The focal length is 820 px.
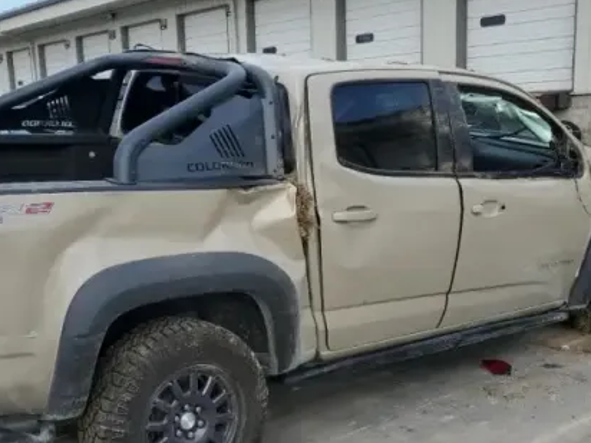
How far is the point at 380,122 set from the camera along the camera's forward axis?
13.4ft

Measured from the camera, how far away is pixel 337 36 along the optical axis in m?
19.5

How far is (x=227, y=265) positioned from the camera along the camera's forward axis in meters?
3.34

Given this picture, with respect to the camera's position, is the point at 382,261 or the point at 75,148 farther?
the point at 75,148

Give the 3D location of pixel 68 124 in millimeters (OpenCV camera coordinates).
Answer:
(-1340, -577, 4804)

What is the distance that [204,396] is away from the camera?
132 inches

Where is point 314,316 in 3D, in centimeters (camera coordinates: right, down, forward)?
(9, 43, 377)

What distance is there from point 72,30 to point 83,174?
2585 cm

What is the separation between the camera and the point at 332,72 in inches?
154

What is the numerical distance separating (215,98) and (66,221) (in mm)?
917

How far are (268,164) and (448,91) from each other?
1.26 metres

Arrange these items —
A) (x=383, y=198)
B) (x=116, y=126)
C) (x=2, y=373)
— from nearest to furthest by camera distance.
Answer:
1. (x=2, y=373)
2. (x=383, y=198)
3. (x=116, y=126)

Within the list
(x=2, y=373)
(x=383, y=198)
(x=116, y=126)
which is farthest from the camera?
(x=116, y=126)

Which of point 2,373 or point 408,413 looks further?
point 408,413

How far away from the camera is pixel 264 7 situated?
70.3 ft

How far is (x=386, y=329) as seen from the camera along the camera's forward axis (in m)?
4.11

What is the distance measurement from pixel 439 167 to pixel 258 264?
1264 millimetres

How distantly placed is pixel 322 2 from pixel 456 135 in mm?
16034

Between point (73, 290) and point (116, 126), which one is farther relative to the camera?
point (116, 126)

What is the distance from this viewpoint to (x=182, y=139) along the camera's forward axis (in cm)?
355

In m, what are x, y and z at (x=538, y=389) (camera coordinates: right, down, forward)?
(1.37, 0.96, 4.76)

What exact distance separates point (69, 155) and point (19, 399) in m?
2.17

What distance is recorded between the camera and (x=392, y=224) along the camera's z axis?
3.97m
